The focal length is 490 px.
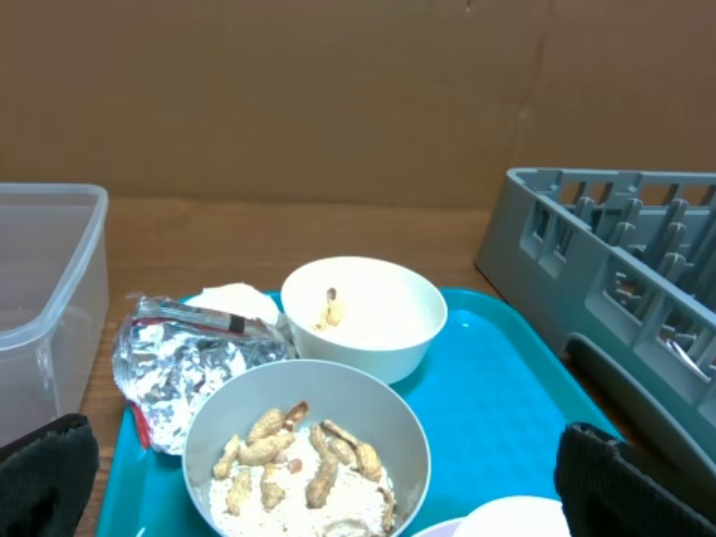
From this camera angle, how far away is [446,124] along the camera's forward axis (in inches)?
23.71

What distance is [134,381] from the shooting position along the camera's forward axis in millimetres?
280

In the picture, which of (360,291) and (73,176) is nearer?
(360,291)

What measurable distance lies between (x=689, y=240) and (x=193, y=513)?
23.07 inches

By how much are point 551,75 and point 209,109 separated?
16.06 inches

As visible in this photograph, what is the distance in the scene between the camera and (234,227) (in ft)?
1.757

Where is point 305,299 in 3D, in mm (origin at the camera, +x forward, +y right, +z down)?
(377, -42, 24)

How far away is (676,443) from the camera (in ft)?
0.991

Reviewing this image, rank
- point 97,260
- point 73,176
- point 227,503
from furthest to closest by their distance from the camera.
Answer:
point 73,176, point 97,260, point 227,503

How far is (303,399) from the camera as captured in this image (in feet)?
0.946

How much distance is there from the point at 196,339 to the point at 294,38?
15.05 inches

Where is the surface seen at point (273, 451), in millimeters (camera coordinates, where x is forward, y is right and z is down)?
(264, -47, 101)

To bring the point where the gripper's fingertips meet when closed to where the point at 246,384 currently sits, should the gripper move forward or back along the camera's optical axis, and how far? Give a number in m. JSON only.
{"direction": "forward", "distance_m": 0.175}

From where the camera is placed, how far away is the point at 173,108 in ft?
1.772

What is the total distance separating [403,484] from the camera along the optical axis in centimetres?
25.2

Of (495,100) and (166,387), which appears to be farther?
(495,100)

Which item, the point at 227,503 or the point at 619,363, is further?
the point at 619,363

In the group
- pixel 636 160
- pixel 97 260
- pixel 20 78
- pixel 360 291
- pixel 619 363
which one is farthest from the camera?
pixel 636 160

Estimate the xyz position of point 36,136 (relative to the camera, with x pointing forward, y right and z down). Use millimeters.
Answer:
(531, -370, -152)

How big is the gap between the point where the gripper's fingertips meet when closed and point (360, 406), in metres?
0.193

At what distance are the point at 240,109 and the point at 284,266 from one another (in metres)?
0.206

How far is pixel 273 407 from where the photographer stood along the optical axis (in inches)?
11.13

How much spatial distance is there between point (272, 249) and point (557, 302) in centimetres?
27.4

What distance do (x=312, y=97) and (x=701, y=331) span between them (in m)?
0.437

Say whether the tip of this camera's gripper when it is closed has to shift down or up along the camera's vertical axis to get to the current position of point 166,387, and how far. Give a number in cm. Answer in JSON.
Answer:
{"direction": "down", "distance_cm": 3.6}

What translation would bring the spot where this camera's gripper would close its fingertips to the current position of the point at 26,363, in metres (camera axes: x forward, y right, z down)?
(0.119, -0.147, 0.010)

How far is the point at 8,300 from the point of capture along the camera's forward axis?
0.366 metres
